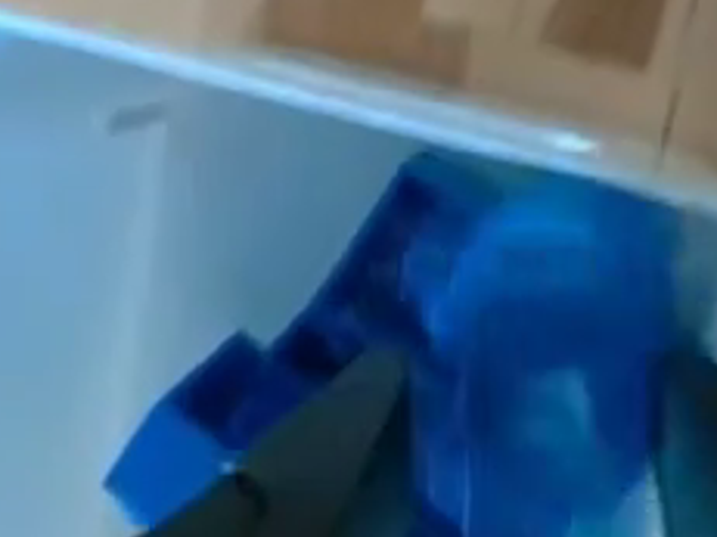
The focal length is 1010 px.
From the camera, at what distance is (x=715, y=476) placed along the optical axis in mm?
84

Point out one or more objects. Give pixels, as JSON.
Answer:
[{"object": "blue block", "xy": [526, 355]}]

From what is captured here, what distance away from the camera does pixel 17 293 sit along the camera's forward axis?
19.0 cm

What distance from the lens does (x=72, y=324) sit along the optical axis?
0.216 m

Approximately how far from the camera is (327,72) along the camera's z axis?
0.196 m

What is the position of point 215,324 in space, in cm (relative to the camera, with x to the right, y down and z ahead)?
(-2.9, 1.2, 21.7)

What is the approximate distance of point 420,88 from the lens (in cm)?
19.1

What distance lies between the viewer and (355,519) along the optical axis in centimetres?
7.5

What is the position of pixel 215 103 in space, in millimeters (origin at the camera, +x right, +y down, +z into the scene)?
(-28, -33, 204)

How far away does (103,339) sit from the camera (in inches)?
8.86

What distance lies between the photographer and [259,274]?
211 millimetres
